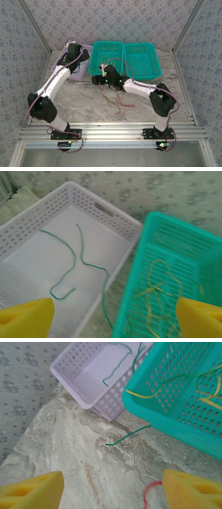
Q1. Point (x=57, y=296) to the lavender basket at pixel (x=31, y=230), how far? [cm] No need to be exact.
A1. Measured in 3D, the distance from point (x=57, y=296) to the lavender basket at pixel (x=31, y=230) is 19 cm.

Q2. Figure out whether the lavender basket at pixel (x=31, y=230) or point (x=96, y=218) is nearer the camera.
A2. Between point (x=96, y=218) and the lavender basket at pixel (x=31, y=230), the lens is nearest to the lavender basket at pixel (x=31, y=230).

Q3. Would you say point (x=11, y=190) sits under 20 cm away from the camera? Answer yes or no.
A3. no

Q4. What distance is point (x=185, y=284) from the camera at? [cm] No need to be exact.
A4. From the lens, point (x=185, y=284) is about 41 cm away.

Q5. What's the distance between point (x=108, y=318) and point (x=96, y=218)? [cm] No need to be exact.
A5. Measured in 3D, the distance from point (x=108, y=318) to point (x=96, y=218) is 29 cm.

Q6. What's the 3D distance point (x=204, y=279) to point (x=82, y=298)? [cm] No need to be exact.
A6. The direct distance between point (x=204, y=279) and point (x=82, y=298) works out to 35 cm.

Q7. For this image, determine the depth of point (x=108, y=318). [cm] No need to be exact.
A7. Measured from the camera, point (x=108, y=318) is 32 cm away.

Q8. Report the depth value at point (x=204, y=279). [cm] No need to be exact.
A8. The depth at point (x=204, y=279) is 40 cm.

